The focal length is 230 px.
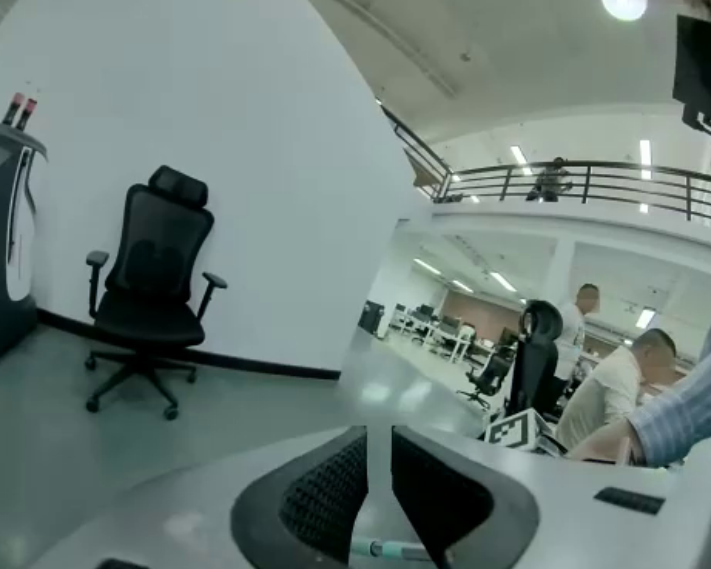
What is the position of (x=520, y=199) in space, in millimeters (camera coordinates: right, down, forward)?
(2239, -1242, 2733)

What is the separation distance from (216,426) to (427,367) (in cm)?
378.3

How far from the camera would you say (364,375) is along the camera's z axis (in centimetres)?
257.0

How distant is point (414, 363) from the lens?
3986mm

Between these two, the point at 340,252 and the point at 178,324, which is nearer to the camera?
the point at 178,324

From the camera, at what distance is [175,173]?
112.3 cm

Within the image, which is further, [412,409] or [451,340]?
[451,340]

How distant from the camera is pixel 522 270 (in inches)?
166.55

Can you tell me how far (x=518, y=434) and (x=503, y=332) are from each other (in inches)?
228.81

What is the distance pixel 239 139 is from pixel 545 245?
3.61 metres

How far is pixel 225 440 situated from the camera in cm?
92.2

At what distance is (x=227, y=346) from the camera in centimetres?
156.7

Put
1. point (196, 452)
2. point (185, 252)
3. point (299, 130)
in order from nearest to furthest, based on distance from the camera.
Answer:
point (196, 452)
point (185, 252)
point (299, 130)

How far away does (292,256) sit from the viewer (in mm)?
1693

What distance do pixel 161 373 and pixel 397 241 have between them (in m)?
4.67

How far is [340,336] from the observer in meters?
2.05

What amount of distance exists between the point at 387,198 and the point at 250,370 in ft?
6.01

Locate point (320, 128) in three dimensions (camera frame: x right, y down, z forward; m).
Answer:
(-0.268, -1.138, 1.567)

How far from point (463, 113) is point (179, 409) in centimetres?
576.5

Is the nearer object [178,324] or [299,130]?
[178,324]

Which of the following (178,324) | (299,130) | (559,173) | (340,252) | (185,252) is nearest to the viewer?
(178,324)

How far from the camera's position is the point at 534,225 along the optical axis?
2.55 m

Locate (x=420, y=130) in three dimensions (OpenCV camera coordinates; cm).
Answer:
(143.4, -364.6, 490.2)
